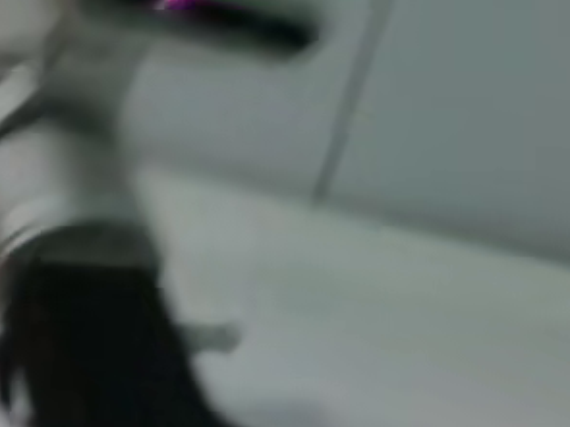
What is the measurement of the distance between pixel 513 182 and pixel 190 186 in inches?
9.36

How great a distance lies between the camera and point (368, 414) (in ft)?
2.117

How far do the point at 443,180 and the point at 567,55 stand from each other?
0.131 meters

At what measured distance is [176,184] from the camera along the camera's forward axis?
2.753 feet

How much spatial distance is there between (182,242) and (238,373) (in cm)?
14.1

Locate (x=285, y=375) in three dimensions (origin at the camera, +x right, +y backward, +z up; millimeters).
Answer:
(0, -660, -90)

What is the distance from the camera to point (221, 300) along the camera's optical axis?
0.715 m

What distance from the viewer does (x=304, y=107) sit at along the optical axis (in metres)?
0.841

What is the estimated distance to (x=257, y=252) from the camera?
2.552 feet

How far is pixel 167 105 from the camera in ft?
2.774

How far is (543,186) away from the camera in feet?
2.839

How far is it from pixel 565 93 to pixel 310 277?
0.236m

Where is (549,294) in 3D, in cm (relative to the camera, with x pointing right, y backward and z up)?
(19.1, -83.3, -5.9)

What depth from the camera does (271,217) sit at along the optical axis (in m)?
0.829

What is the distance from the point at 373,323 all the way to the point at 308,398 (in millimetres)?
104

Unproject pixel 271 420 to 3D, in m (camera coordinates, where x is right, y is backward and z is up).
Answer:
(-0.006, -0.620, -0.108)

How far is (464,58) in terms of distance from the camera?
82.3 centimetres
